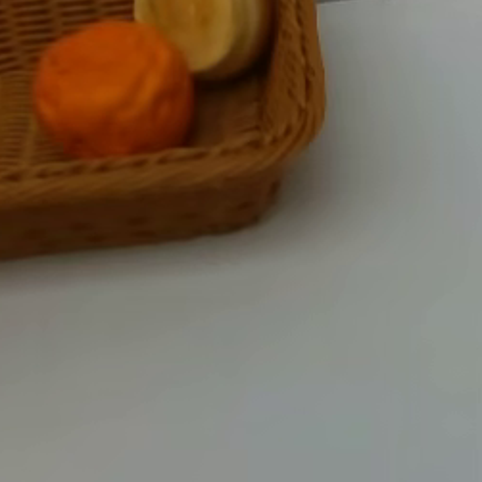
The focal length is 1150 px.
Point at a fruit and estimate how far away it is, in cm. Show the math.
Pixel: (112, 83)
Edges: (33, 89), (192, 89)
Size in the image = 192 − 33 = 159 px
True size ≈ 7.3 cm
Depth = focal length × true size / size in the image = 1150 × 7.3 / 159 = 52.8 cm
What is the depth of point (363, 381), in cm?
47.9
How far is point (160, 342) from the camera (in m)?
0.50
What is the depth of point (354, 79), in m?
0.63
